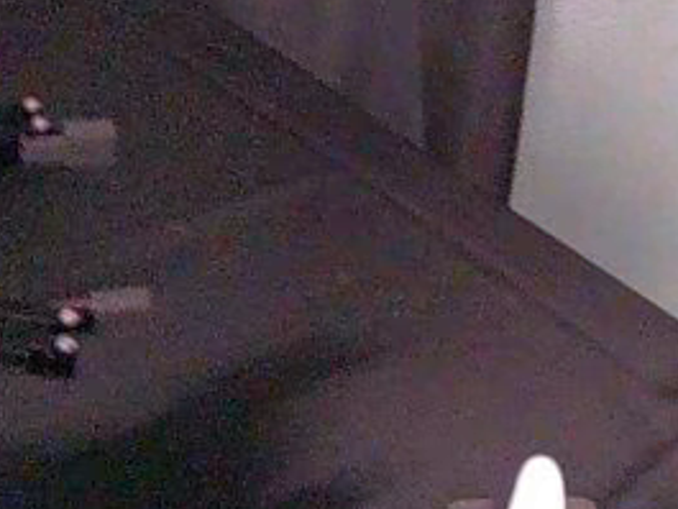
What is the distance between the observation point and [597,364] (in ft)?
1.56

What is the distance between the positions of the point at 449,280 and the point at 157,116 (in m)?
0.24

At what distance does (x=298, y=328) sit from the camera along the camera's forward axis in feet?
1.63

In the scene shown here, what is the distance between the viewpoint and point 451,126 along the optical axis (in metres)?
0.95

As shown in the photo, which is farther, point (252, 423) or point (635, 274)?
point (635, 274)

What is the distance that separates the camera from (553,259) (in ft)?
1.76

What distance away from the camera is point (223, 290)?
518mm

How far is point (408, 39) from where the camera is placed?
915mm

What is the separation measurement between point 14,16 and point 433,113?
0.38 meters

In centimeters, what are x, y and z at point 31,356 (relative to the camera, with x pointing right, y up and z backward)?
(-9.8, -3.2, -34.2)

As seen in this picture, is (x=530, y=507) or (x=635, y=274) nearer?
(x=530, y=507)

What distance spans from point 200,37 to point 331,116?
0.15 metres

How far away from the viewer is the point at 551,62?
91.6 centimetres

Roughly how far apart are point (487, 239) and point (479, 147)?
41.9 cm

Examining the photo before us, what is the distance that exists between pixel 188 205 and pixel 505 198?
0.51m

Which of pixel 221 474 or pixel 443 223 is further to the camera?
pixel 443 223

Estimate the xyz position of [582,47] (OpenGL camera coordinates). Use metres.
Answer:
(0.218, 0.186, -0.877)

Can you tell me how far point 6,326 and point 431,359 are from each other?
0.20m

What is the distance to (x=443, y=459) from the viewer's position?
0.43 meters

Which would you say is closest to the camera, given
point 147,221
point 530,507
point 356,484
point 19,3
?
point 530,507

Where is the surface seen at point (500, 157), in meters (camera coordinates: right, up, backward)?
(0.158, 0.095, -0.971)

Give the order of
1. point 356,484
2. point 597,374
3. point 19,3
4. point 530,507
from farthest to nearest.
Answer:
point 19,3 > point 597,374 > point 356,484 > point 530,507

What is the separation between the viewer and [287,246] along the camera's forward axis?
548mm
